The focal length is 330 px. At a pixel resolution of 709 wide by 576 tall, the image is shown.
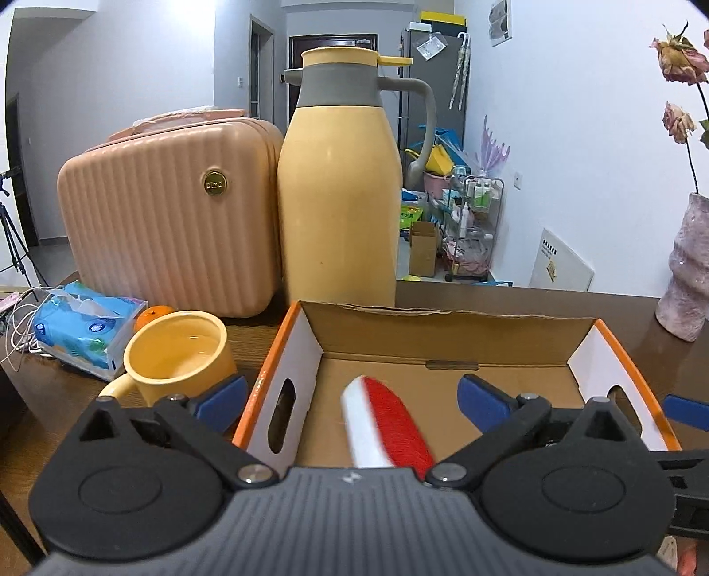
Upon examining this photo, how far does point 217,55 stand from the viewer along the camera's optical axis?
74.48 inches

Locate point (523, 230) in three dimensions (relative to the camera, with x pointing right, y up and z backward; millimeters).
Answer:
(864, 331, -1507)

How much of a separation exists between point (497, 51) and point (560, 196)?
1218 mm

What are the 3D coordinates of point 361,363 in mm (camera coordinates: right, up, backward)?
(8, -70, -339)

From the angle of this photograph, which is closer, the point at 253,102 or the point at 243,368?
the point at 243,368

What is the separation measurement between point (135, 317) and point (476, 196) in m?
1.764

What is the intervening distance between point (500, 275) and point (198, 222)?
1804 millimetres

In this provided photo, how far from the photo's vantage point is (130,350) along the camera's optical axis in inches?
9.15

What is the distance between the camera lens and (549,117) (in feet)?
3.723

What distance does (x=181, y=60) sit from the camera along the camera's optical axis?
1.816 m

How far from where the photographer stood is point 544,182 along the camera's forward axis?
1.262 m

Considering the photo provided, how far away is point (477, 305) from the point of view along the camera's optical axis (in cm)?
44.2

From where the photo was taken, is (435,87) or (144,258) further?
(435,87)

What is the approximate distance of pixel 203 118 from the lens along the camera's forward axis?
32.8 cm

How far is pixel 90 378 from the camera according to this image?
0.290 metres

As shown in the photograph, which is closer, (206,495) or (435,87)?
(206,495)

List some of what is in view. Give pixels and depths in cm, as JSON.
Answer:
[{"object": "red lint brush", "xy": [390, 426], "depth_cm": 21.2}, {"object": "cardboard box", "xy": [443, 337], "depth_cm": 32.3}]

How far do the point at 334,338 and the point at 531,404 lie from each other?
25.6 cm
